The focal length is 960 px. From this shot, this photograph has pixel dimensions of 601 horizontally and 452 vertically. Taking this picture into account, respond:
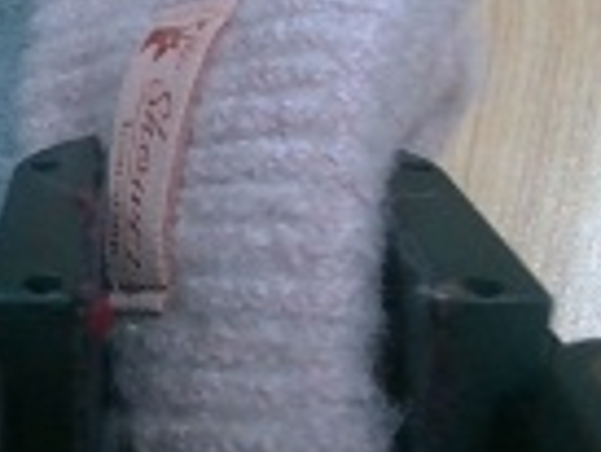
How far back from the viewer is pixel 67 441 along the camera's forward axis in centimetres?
7.2

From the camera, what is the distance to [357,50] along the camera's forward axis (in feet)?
0.294

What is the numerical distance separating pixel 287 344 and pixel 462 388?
0.015m

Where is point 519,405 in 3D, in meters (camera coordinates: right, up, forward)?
(0.016, -0.014, 0.077)

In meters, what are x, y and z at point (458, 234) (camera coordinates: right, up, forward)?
(0.013, -0.001, 0.087)

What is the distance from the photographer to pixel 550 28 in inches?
5.74

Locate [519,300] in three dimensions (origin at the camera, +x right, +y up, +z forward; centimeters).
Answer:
(1.6, -0.6, 7.7)

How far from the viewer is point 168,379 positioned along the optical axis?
0.084m

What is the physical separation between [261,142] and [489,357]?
2.7 cm

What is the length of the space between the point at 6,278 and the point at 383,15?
0.043 meters

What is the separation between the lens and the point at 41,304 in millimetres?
70

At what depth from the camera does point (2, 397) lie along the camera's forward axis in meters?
0.071

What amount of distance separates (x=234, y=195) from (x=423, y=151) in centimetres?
4.9

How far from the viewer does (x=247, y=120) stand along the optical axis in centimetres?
8.8

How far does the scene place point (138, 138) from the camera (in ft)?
0.292

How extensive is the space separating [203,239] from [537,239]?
0.060m

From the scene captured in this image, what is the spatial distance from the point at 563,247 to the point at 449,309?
59mm

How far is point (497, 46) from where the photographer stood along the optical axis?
145 millimetres
